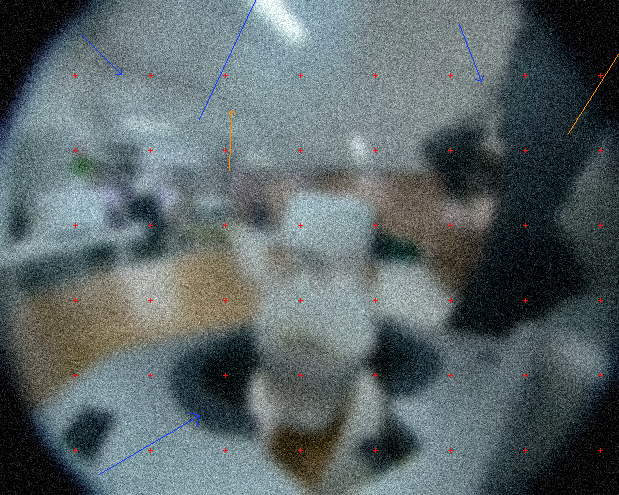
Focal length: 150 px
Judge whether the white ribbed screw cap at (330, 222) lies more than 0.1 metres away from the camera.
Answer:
no
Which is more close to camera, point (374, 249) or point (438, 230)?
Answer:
point (438, 230)
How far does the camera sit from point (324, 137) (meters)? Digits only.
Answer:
3.43
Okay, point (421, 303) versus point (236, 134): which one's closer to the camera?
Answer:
point (421, 303)
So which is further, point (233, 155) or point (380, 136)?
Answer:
point (233, 155)
